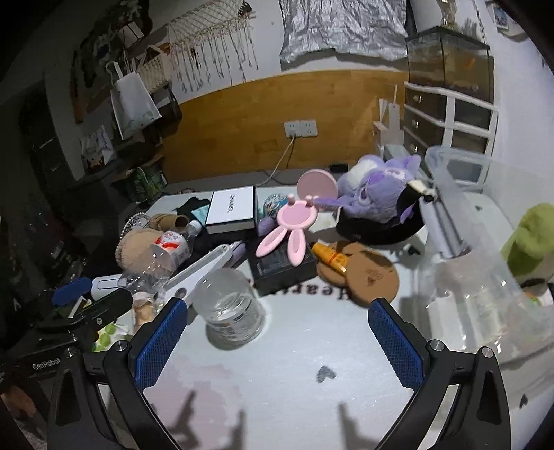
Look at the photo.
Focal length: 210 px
Query: Estimate the distance that separates the round coaster near column 372, row 277 and the white box near column 231, row 211. Report lengths in inches. A rough figure will do.
Result: Approximately 11 inches
Query: Do you know how wide the white box is? Report lengths in inches. A rough figure will do.
Result: Approximately 4 inches
Query: Estimate depth: the round coaster near column 372, row 277. Report lengths in inches. A rough figure will do.
Result: Approximately 12 inches
